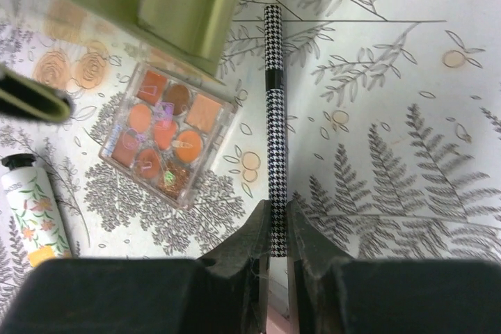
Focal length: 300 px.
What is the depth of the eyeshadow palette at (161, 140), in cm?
17.7
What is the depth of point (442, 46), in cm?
13.6
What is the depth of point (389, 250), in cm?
13.7
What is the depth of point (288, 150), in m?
0.156
